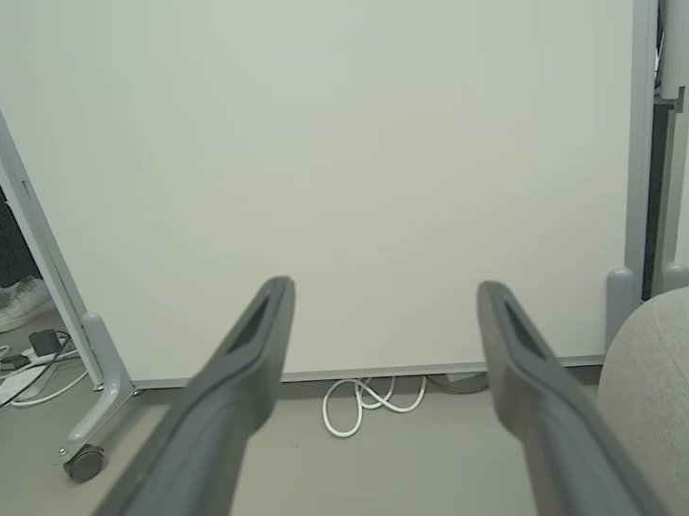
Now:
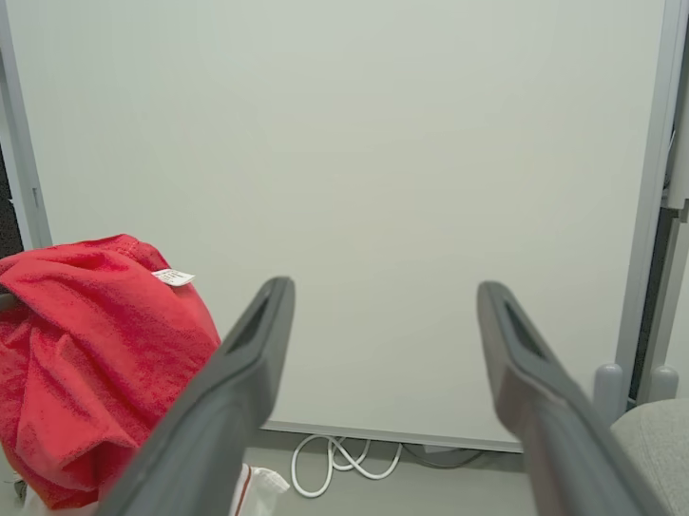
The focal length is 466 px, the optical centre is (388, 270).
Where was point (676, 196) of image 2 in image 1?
[669, 88]
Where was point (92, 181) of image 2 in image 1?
[79, 164]
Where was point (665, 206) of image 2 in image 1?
[659, 102]
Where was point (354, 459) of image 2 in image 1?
[381, 397]
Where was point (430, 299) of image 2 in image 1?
[432, 231]
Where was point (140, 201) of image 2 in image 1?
[129, 177]
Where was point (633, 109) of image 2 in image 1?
[614, 0]
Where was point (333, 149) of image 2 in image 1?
[311, 92]
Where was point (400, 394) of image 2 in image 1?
[417, 329]
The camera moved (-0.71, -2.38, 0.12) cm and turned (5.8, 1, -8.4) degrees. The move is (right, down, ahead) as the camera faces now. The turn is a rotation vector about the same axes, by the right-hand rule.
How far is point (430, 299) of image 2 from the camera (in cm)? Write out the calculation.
Match in image 1: (432, 231)
Lens distortion: small
Corrected for the turn = (432, 231) rotated by (-5.8, -1, 8.4) degrees = (425, 284)
Disparity in y = 284 − 299 = -15 px
Pixels from centre = 284 − 270 = 14 px
Depth = (focal length × move down − pixels from centre × move ahead) ÷ disparity = (466 × (-2.38) − 14 × 0.12) ÷ (-15) = (-1109.08 − 1.68) ÷ (-15) = -1110.76 ÷ (-15) = 74.1 cm
